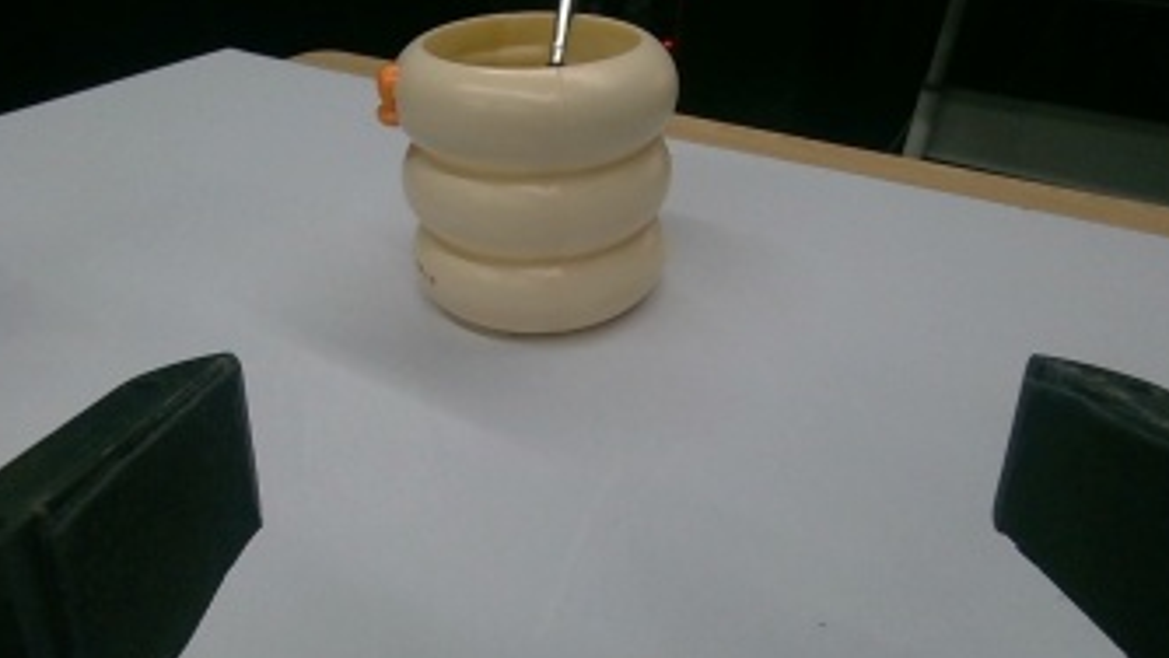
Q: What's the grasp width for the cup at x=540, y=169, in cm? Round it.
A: Something like 10 cm.
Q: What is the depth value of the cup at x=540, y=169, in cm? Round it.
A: Roughly 25 cm from the viewpoint.
